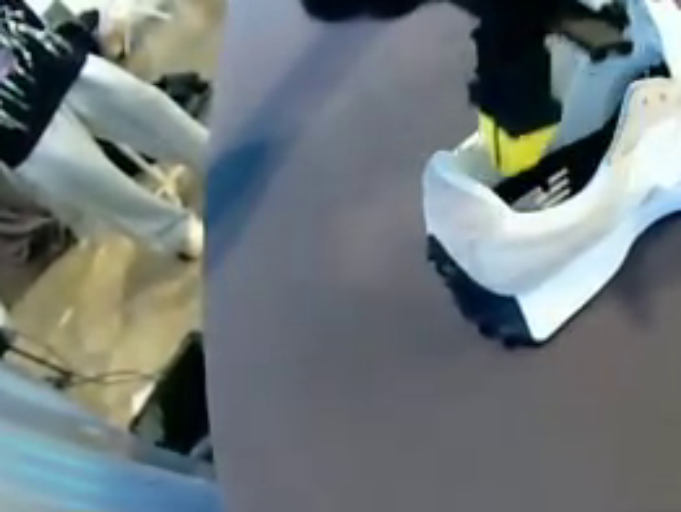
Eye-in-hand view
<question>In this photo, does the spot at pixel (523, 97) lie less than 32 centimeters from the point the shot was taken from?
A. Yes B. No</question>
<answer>A</answer>
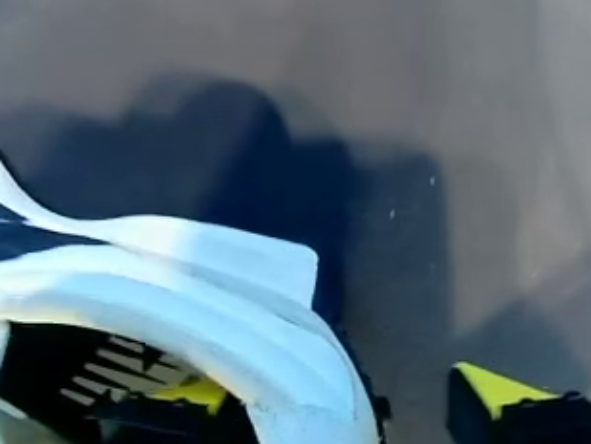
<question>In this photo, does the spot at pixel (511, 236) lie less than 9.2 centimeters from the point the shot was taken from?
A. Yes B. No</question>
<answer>B</answer>
